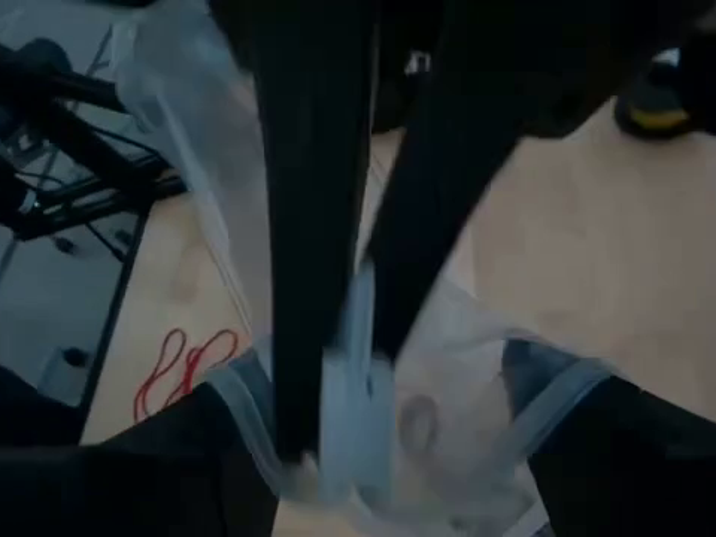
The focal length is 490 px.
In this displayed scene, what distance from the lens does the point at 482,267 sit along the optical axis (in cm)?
39.4

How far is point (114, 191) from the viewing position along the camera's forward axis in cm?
68.3

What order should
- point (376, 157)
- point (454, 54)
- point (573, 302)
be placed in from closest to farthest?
point (454, 54) < point (573, 302) < point (376, 157)

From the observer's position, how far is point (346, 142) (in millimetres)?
64

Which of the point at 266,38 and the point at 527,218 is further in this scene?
the point at 527,218

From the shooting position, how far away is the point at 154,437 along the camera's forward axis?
0.202 ft

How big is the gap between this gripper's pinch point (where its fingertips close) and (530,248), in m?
0.304

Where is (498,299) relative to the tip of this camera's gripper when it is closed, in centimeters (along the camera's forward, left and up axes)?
(26.6, -10.0, -0.5)

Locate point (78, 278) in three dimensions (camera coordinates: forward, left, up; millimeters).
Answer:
(1946, 1139, -39)

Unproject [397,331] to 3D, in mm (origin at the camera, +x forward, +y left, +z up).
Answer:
(68, -5, -9)

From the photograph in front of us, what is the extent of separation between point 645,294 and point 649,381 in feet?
0.197

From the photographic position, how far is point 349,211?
6.6 cm

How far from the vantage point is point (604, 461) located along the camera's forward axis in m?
0.068

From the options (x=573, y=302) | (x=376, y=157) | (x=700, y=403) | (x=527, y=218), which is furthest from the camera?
(x=376, y=157)

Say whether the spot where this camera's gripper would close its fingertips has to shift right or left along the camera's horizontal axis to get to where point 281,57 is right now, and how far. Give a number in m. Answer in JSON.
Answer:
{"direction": "left", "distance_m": 0.019}

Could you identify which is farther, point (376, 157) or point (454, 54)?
point (376, 157)

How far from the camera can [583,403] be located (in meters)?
0.073

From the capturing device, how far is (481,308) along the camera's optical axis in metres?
0.362

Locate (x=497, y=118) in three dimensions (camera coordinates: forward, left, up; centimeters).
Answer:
(6.2, -1.8, 1.9)

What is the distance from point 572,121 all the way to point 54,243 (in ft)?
8.191

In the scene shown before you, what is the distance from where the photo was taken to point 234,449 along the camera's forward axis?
66 mm

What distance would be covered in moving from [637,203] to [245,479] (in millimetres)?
378

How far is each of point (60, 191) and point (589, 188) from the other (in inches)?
29.00

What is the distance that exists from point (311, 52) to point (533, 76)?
0.028 meters

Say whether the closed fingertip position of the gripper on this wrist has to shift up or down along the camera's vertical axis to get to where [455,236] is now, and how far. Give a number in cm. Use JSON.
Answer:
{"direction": "up", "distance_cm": 2.3}

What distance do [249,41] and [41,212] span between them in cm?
81.9

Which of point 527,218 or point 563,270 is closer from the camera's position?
point 563,270
